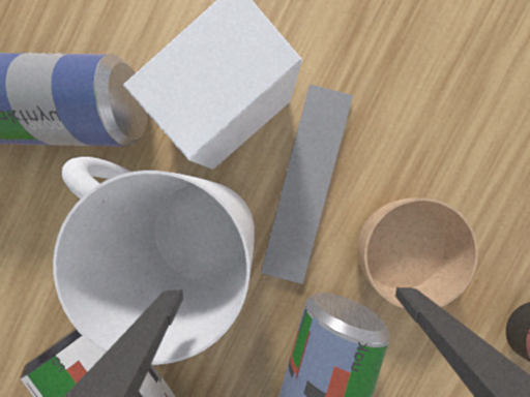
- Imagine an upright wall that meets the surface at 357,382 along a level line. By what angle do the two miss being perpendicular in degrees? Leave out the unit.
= 10
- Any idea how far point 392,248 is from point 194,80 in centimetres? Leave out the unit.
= 17.1
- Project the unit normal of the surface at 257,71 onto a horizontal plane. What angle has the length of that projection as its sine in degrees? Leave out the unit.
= 0
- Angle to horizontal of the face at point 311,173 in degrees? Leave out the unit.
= 0
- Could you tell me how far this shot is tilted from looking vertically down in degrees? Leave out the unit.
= 2
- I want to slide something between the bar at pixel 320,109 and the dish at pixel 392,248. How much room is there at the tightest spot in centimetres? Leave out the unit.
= 2.9
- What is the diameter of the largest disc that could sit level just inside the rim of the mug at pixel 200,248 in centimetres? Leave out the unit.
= 7.6
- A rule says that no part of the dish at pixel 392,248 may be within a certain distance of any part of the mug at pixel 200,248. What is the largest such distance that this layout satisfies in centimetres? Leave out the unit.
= 7.2
